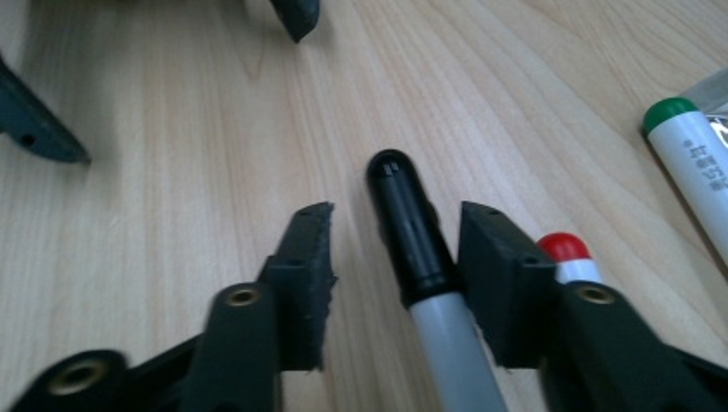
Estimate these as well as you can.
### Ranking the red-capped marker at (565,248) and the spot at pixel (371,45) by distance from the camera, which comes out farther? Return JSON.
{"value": "spot at pixel (371,45)"}

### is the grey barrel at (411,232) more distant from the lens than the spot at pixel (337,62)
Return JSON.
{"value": false}

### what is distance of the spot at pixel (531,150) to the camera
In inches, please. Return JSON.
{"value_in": 5.1}

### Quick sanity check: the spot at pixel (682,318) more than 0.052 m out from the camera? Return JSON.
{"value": true}

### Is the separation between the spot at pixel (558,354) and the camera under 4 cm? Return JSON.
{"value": false}

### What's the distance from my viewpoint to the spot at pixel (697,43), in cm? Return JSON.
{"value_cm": 15.2}

